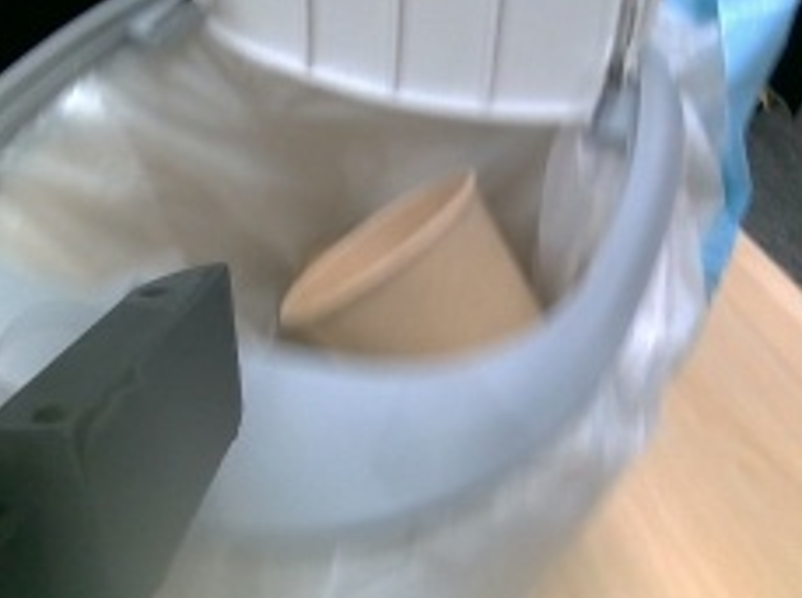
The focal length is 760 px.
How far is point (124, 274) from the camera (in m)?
0.257
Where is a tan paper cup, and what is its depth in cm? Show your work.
Location: (415, 292)
Endpoints: (303, 342), (503, 242)
Span in pixels = √((503 − 303)² + (342 − 242)²) = 224 px
Actual span ≈ 6.6 cm
Depth = focal length × actual span / span in pixels = 760 × 6.6 / 224 = 22.4 cm
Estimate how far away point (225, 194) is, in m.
0.291
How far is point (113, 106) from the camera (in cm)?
24.1
